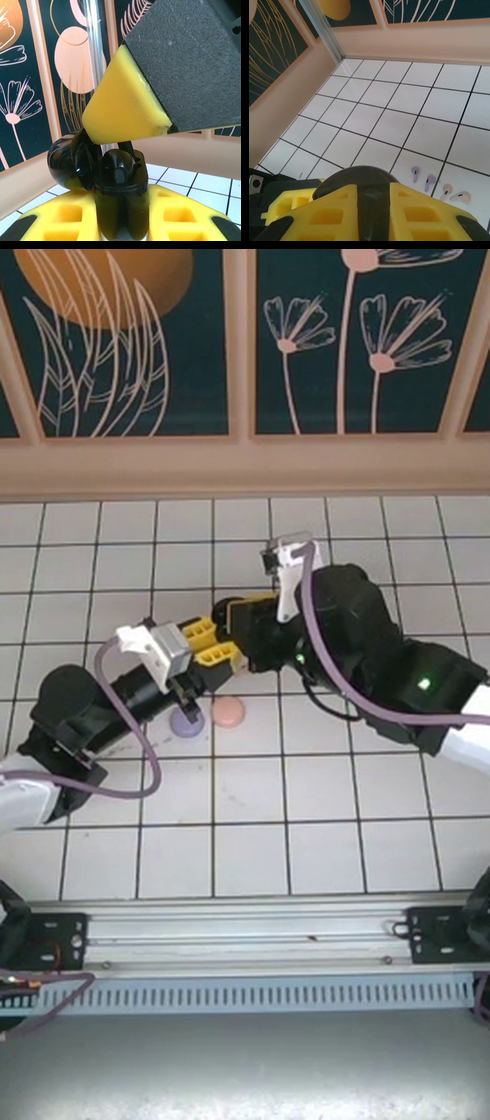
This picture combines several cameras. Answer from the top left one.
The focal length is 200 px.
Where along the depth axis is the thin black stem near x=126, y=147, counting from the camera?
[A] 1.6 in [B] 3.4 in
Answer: B
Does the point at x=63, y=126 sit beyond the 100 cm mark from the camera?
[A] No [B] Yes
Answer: A
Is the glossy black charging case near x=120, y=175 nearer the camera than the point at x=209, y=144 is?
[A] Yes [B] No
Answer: A
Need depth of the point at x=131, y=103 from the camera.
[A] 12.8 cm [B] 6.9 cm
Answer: B
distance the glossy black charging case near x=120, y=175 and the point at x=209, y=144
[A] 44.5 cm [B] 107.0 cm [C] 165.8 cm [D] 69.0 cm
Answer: D
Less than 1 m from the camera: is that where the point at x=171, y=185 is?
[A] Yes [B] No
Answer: A
